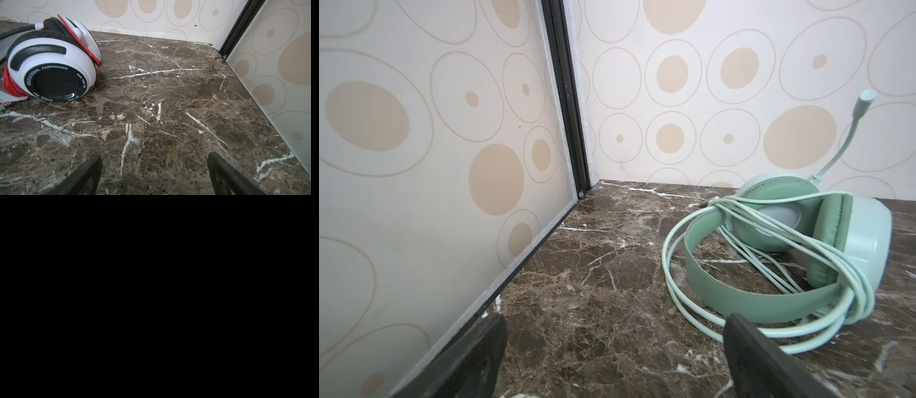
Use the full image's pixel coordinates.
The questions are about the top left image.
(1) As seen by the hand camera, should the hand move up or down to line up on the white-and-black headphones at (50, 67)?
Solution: up
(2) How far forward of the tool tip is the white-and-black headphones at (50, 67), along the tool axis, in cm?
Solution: 7.7 centimeters
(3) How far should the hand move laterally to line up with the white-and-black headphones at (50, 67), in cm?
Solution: left by 13.1 centimeters
